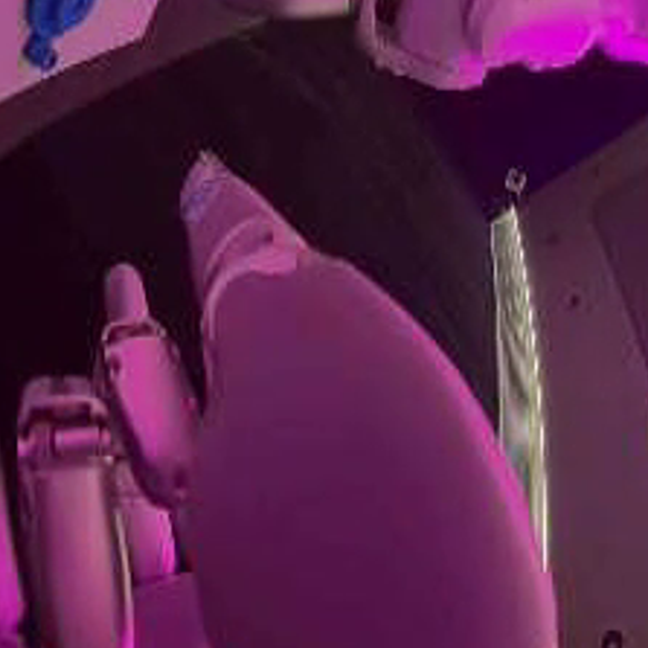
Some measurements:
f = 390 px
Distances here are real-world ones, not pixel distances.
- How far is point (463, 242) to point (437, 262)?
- 0.49 m
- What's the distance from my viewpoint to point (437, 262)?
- 1.78 m
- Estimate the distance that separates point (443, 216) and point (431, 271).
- 0.45 m
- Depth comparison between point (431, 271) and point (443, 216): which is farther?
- point (443, 216)
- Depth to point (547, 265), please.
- 2.19 m
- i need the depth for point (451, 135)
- 2.56 m
